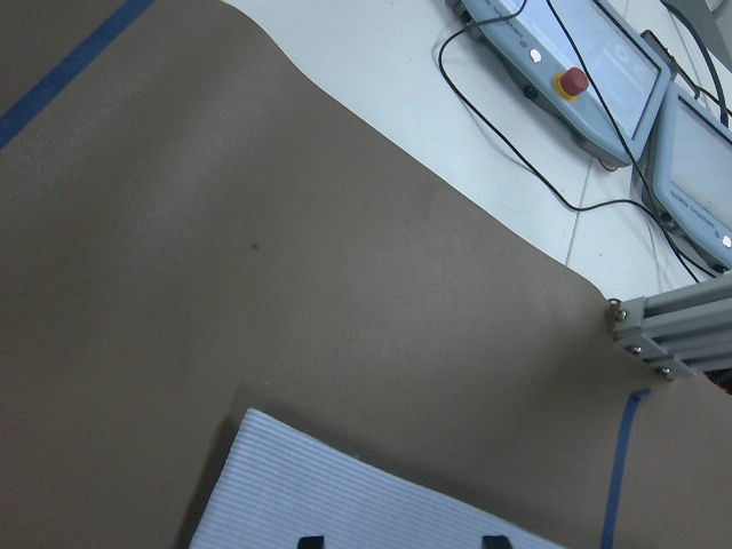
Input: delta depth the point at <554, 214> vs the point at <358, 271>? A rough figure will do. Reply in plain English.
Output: It's 26cm deeper.
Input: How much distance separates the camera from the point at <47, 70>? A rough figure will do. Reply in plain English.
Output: Roughly 25cm.
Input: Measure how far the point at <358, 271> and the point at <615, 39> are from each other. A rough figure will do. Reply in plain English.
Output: About 57cm, straight-line.
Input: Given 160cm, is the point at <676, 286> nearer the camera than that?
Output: yes
